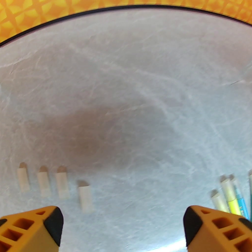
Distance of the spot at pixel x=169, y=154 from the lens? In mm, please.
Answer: Approx. 222 mm
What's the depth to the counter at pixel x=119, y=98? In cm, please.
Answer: Approx. 24.6 cm
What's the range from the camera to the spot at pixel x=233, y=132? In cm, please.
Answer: Approx. 23.4 cm
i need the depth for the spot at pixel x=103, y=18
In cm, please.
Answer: Approx. 31.1 cm
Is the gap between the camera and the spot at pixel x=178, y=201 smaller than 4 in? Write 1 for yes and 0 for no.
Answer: 0
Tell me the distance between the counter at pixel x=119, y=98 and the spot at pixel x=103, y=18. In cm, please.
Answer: Approx. 21.8 cm
